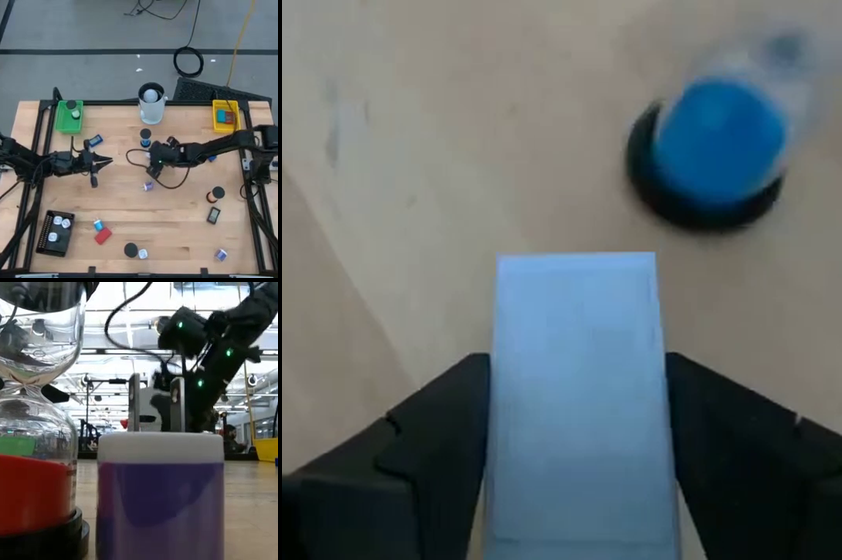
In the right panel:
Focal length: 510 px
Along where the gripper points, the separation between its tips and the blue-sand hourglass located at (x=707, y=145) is 3.6 cm.
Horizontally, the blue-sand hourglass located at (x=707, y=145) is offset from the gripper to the right.
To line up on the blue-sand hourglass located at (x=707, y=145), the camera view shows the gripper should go up.
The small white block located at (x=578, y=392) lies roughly 1.3 cm from the fingertips.
